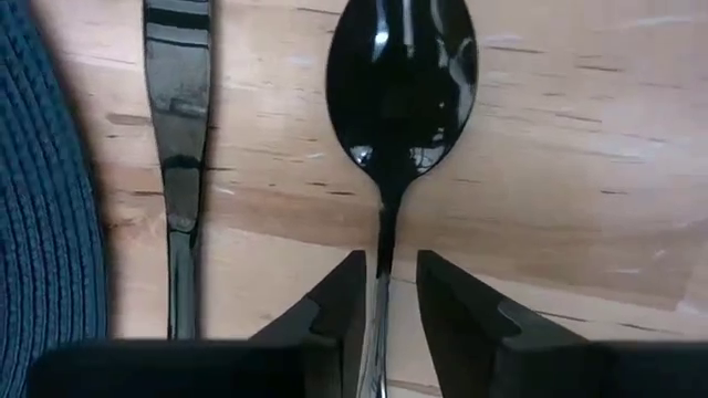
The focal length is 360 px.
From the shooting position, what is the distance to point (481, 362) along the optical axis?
63mm

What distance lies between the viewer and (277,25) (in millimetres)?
103

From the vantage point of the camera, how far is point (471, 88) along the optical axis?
9.9cm

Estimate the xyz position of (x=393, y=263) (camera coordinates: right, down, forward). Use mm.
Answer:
(12, 21, 119)

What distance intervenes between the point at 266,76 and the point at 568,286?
11.6cm

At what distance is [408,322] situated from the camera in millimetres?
124

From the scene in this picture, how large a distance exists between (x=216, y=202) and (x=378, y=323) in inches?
2.70

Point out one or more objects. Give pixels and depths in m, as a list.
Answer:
- spoon (401, 77): 0.098 m
- charger (44, 188): 0.119 m
- knife (178, 123): 0.112 m

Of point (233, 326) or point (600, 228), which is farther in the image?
point (233, 326)

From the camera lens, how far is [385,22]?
3.74 inches

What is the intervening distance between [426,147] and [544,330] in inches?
2.30

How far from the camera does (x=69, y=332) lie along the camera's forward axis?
0.134m

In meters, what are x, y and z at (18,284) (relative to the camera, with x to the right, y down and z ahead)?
(-0.123, 0.030, 0.130)

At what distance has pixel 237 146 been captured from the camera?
0.113 metres

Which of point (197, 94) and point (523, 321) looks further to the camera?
point (197, 94)

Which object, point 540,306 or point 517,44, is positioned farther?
point 540,306

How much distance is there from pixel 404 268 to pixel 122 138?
102 millimetres

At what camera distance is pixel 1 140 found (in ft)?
0.377
